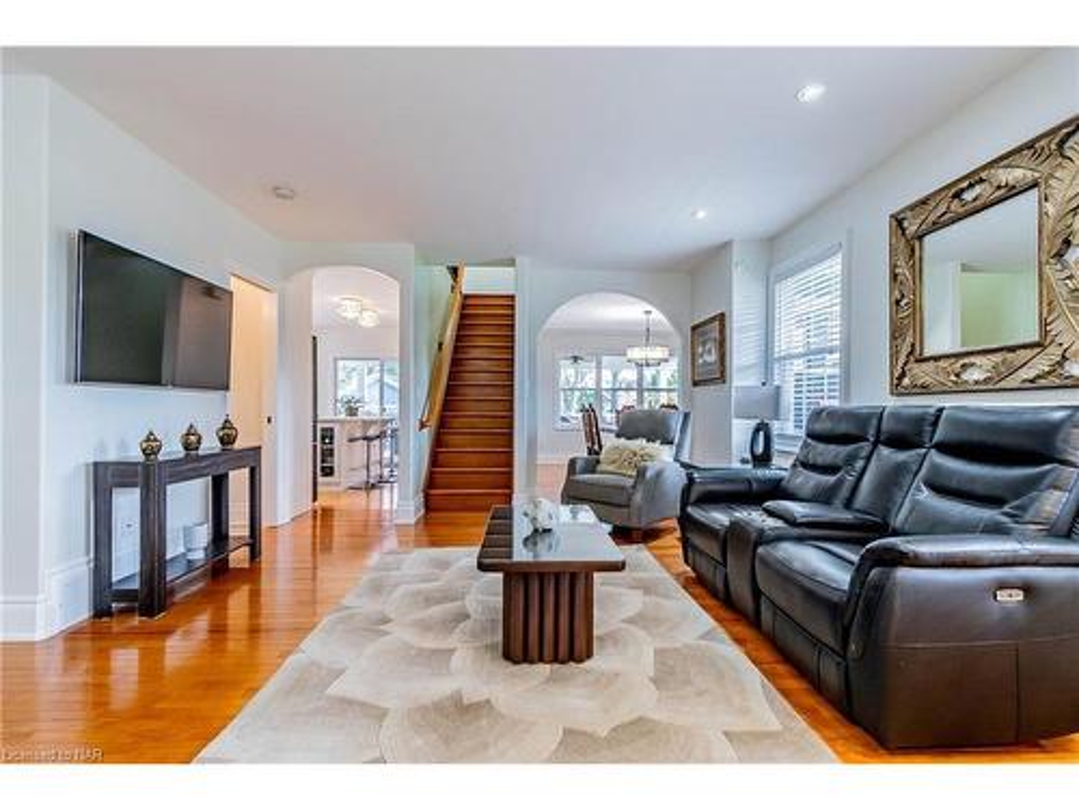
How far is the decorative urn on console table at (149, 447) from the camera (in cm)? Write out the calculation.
Opposite edges: (150, 430), (150, 461)
Actual size ≈ 16.4 cm
Size in the image = 461 - 430 = 31 px
Focal length ≈ 550 px
Depth = focal length * actual size / size in the image = 550 * 16.4 / 31 = 291.0 cm
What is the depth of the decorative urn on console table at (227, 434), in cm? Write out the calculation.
Opposite edges: (227, 415), (227, 449)
Actual size ≈ 22.6 cm
Size in the image = 449 - 415 = 34 px
Depth = focal length * actual size / size in the image = 550 * 22.6 / 34 = 365.6 cm
